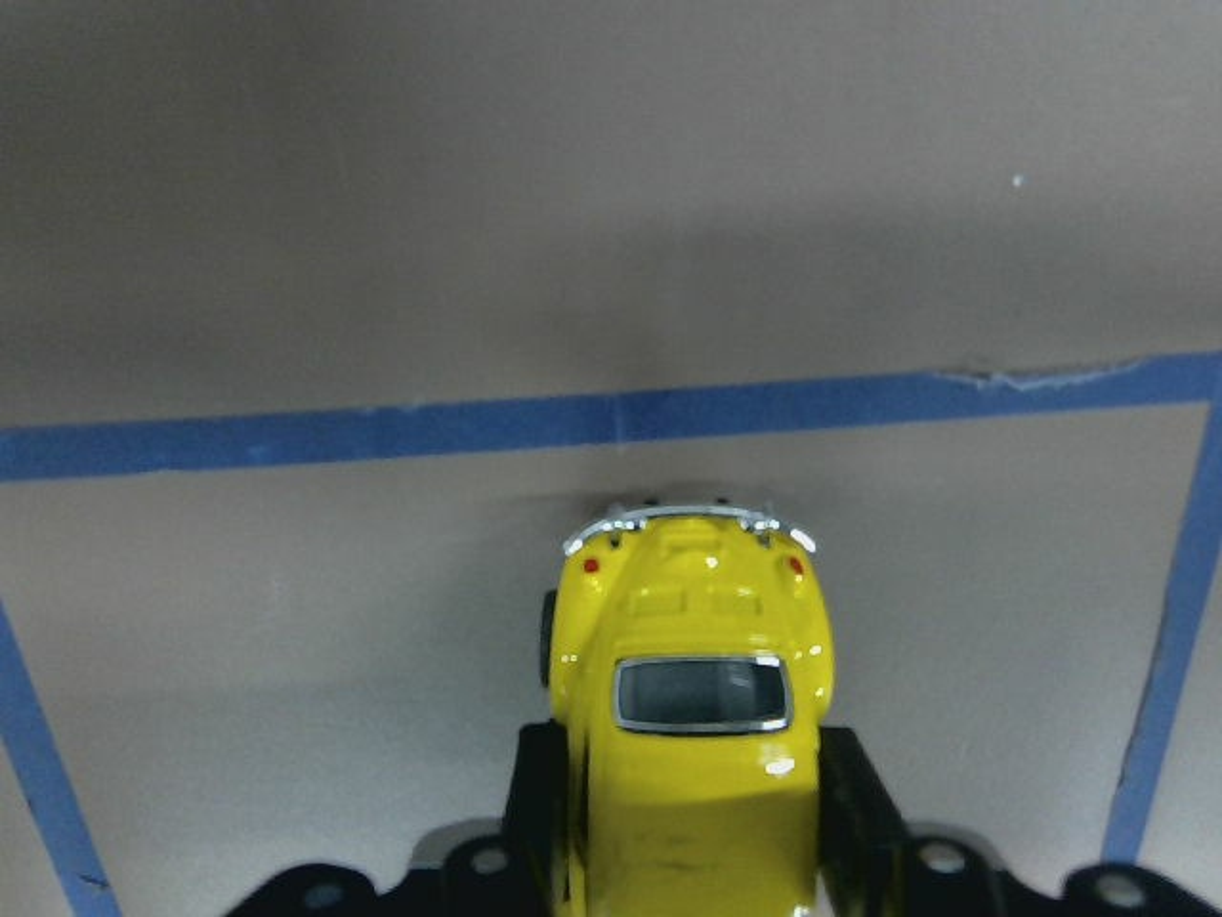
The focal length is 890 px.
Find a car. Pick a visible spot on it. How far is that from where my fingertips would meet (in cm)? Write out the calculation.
Where the fingertips would meet: at (684, 779), depth ≈ 16.0 cm
Car: at (690, 669), depth ≈ 12.9 cm
Ahead = object depth - fingertip depth = 12.9 - 16.0 = -3.1 cm
Right of the fingertips ≈ -0.2 cm
Down from the fingertips ≈ -2.7 cm
Total distance = √(ahead² + right² + down²) = √((-3.1)² + (-0.2)² + (-2.7)²) = 4.1 cm
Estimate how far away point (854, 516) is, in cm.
18.3
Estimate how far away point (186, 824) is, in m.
0.201
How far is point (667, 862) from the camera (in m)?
0.112
